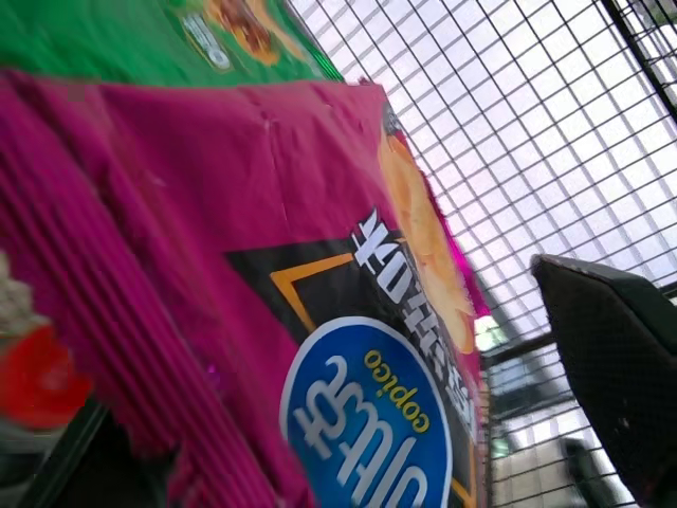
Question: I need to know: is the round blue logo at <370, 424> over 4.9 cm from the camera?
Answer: yes

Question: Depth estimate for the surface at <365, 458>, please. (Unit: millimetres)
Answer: Looks like 82 mm.

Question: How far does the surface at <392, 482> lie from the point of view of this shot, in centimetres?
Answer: I'd estimate 8.5 cm.

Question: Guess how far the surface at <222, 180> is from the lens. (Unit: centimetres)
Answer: That's 7.2 cm.

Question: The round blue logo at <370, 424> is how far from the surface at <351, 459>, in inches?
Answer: Around 0.3 in, point to point.

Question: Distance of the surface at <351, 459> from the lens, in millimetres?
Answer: 80 mm from the camera.

